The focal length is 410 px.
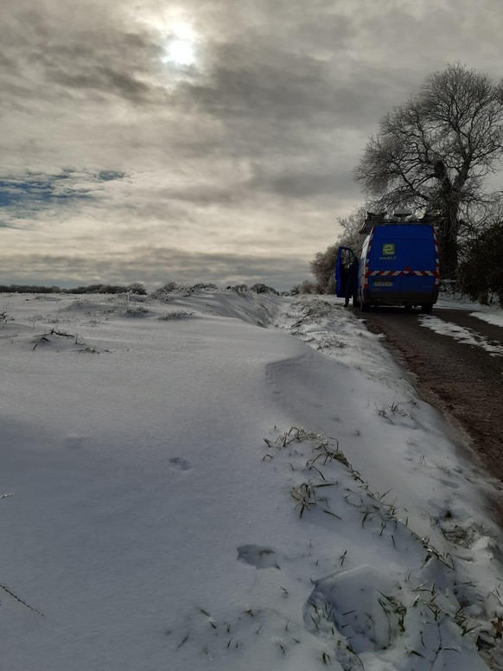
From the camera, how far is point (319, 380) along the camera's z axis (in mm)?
4508

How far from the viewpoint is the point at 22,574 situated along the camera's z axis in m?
1.47

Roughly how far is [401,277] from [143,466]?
533 inches

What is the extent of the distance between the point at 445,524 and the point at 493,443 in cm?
171

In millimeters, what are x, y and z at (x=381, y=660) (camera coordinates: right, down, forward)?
(468, 1167, 1479)

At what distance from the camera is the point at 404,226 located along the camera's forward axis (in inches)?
565

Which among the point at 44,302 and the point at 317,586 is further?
the point at 44,302

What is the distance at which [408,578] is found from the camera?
179cm

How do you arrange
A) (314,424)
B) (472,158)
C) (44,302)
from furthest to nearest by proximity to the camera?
(472,158), (44,302), (314,424)

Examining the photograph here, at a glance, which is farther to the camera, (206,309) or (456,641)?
(206,309)

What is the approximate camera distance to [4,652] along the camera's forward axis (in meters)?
1.24

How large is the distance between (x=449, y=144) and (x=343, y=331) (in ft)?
72.0

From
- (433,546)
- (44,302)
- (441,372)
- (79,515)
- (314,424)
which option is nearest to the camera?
(79,515)

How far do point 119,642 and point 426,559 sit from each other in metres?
1.45

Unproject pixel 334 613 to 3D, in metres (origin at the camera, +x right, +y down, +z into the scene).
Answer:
(0.32, 1.08, 1.60)

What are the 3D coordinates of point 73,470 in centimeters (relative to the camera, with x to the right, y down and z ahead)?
(-88, 67, 203)

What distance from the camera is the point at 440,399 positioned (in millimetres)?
5246

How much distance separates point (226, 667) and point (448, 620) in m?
0.96

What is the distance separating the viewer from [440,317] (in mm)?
13070

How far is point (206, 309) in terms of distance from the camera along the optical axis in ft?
29.6

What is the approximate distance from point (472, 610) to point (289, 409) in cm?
178

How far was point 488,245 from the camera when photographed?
16078 millimetres

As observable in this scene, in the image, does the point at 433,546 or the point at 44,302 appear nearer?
the point at 433,546
